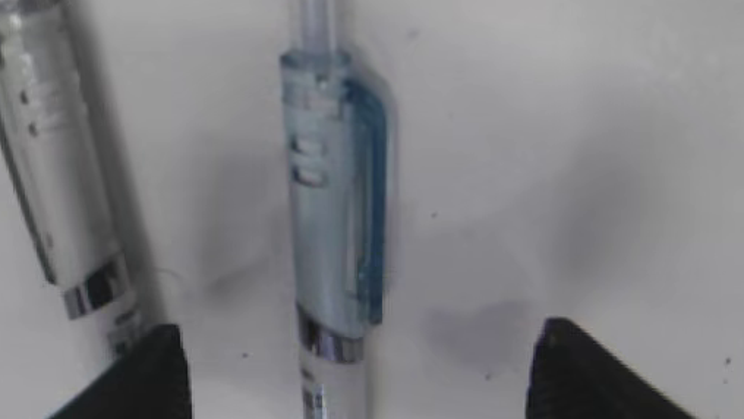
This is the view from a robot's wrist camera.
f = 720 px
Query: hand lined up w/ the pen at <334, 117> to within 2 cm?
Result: no
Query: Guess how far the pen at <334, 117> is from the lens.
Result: 10.8 cm
